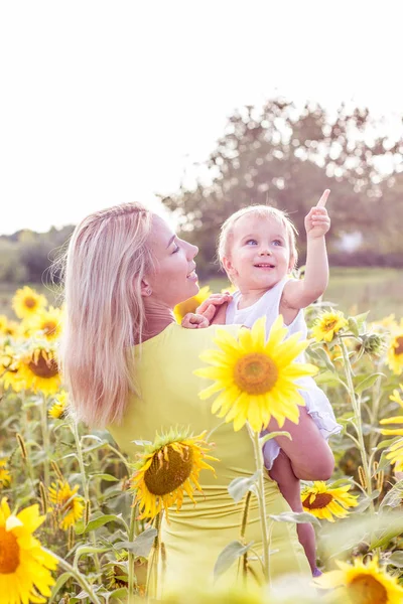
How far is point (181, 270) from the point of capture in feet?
4.73

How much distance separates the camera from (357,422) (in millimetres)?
1936

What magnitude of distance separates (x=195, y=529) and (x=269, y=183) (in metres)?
13.2

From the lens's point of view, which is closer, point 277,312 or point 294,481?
point 294,481

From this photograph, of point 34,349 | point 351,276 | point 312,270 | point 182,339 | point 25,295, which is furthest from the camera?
point 351,276

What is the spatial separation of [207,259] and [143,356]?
42.3 ft

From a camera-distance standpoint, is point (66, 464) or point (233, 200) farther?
point (233, 200)

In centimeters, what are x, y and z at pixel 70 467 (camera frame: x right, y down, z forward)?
(-60, 75, 322)

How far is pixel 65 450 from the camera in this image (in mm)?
2945

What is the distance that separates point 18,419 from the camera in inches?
144

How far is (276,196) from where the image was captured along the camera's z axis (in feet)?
46.3

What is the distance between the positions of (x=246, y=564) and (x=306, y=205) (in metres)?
13.0

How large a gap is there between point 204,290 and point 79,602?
1134 mm

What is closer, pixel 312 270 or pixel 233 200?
pixel 312 270

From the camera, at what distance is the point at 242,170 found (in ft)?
46.1

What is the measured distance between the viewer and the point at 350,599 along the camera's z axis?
78 centimetres

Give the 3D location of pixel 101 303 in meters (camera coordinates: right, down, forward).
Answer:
(-0.20, 0.00, 1.38)

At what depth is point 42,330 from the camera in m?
2.73

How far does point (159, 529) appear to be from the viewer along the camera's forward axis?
4.14 feet

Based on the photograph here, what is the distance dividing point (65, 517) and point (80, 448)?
38 centimetres

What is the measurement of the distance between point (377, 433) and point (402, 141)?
767 centimetres

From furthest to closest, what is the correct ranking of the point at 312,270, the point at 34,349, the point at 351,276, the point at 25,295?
the point at 351,276 > the point at 25,295 > the point at 34,349 > the point at 312,270

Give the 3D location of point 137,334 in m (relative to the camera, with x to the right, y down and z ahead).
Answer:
(-0.13, 0.07, 1.42)
